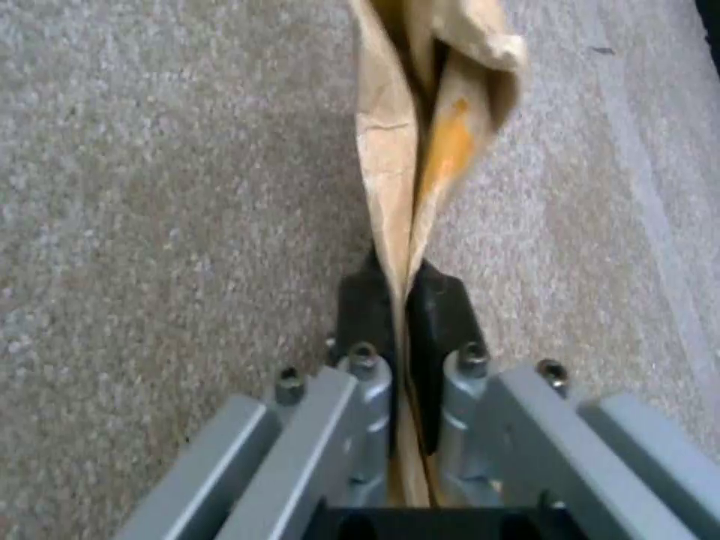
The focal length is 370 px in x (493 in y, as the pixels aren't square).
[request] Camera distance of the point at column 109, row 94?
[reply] approx. 5.2 inches
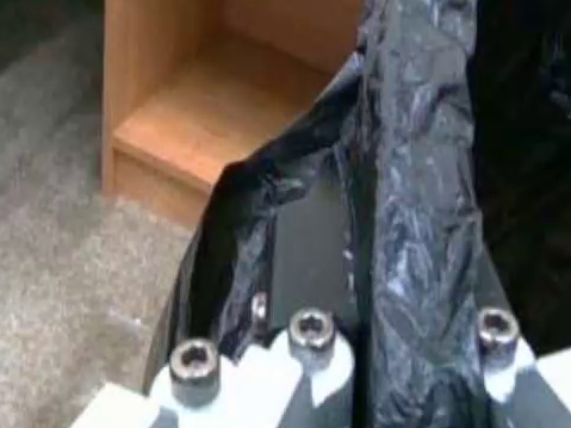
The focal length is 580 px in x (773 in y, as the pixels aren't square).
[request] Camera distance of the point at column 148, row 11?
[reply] approx. 26.6 inches
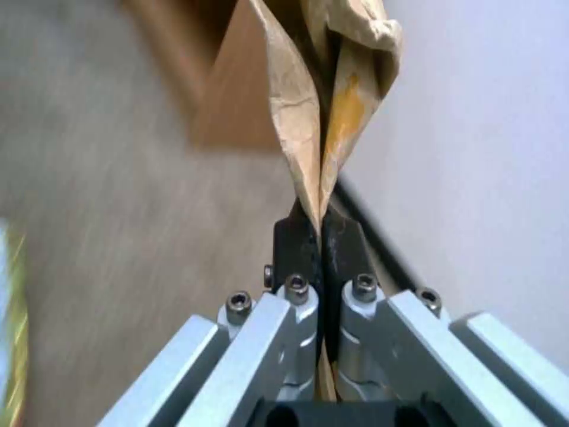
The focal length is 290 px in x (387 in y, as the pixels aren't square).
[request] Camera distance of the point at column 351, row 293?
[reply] approx. 3.7 inches
